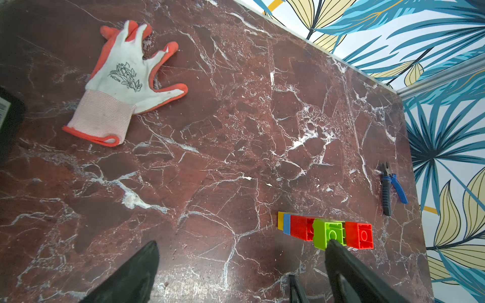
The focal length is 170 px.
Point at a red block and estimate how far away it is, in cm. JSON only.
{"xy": [357, 230], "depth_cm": 24.0}
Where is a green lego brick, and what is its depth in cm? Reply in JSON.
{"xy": [327, 230], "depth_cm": 23.2}
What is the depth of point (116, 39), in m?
0.26
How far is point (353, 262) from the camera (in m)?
0.08
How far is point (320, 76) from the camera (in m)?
0.51
